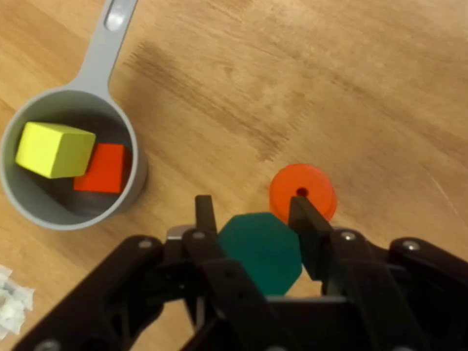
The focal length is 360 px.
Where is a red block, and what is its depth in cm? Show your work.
Location: (102, 170)
Endpoints: (100, 192), (103, 143)
Size in the image = √((103 - 100)² + (192 - 143)²) = 49 px
True size ≈ 3.3 cm
Distance from the camera = focal length × true size / size in the image = 360 × 3.3 / 49 = 24.2 cm
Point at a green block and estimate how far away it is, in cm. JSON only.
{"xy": [263, 251], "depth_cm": 15.4}
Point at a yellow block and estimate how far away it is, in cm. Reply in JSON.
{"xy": [59, 149], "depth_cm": 21.2}
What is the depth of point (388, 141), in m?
0.25
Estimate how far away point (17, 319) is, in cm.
26.7
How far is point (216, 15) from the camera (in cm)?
27.3
